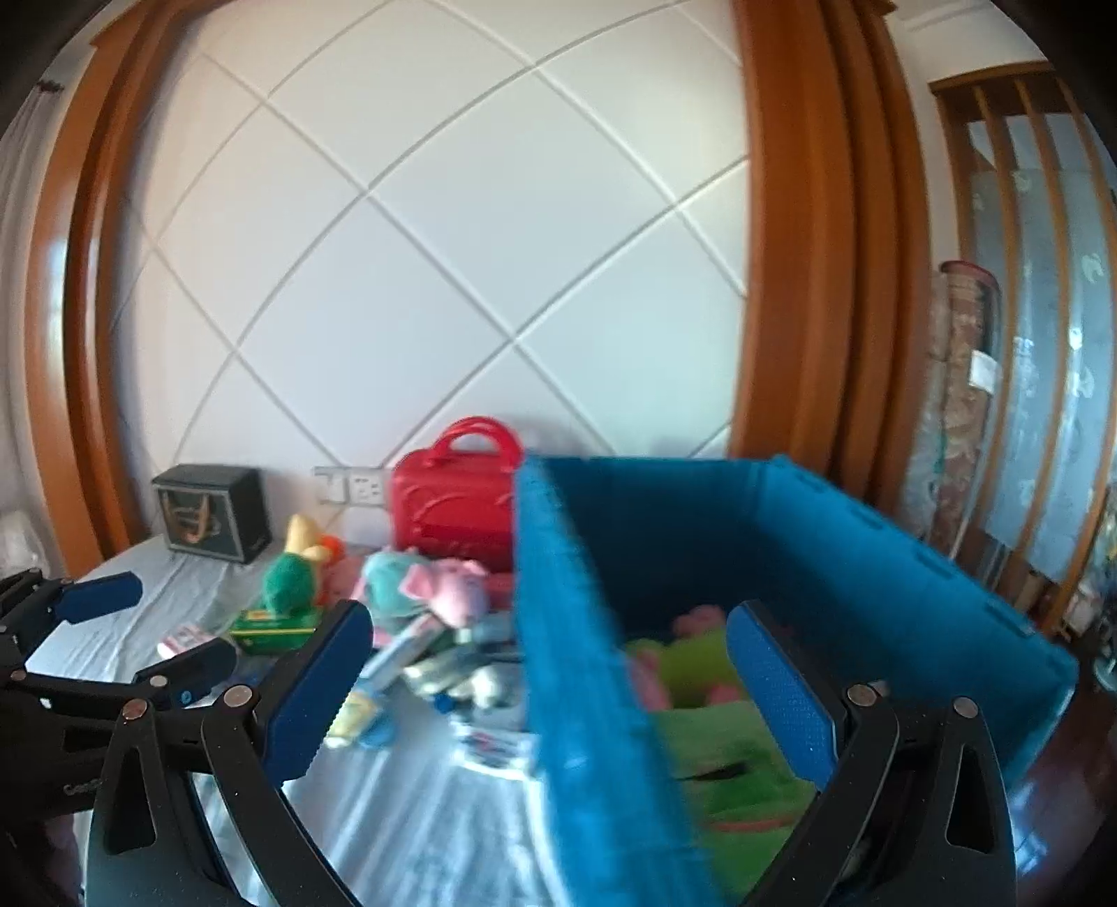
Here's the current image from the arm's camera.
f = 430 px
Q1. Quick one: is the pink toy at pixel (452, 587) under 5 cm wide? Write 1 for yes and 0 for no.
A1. 0

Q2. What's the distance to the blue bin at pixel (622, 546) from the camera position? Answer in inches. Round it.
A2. 24 in

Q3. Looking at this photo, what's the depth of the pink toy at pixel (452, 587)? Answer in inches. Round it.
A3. 21 in

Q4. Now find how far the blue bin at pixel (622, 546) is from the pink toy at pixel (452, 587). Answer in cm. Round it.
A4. 24 cm

